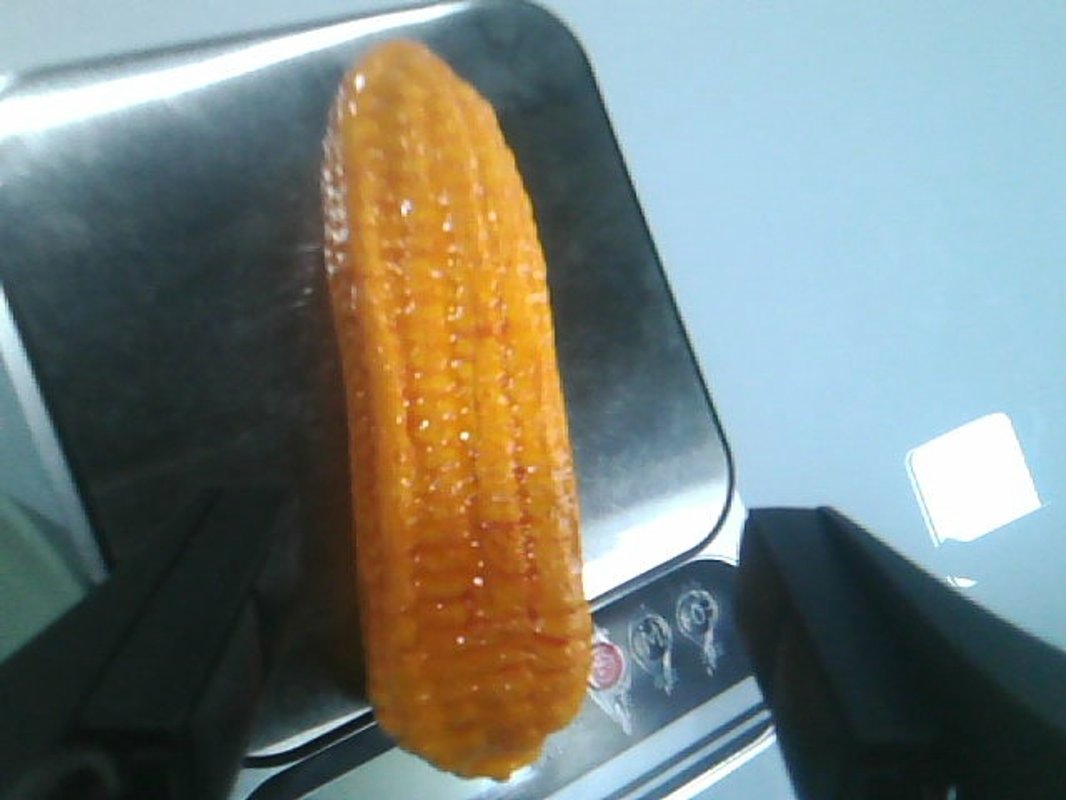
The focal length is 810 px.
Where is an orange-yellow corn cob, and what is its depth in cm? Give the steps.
Position in the image: (468, 545)
Edge pixels: (350, 420), (562, 397)
Size in the image = √((562 - 350)² + (420 - 397)²) = 213 px
Physical size ≈ 3.8 cm
Depth = focal length × physical size / size in the image = 810 × 3.8 / 213 = 14.5 cm
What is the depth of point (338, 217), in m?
0.149
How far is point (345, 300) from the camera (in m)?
0.147
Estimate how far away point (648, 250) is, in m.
0.202
